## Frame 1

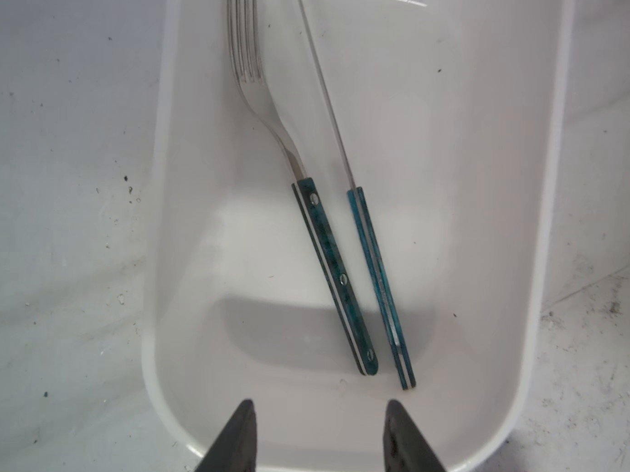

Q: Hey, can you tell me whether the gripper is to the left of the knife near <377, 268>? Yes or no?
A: Yes.
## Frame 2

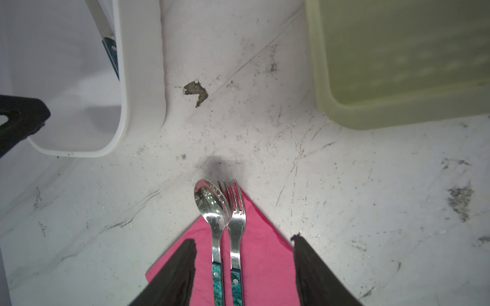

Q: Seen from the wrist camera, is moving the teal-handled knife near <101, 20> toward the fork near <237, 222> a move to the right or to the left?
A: Right.
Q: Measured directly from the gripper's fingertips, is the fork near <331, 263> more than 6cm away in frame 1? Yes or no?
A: Yes.
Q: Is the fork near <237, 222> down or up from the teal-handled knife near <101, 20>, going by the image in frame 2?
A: Down.
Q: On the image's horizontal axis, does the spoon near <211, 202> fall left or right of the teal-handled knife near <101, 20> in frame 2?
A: Right.
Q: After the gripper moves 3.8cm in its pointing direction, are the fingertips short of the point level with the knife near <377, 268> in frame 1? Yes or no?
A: Yes.
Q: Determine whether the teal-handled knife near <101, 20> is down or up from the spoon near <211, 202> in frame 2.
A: Up.
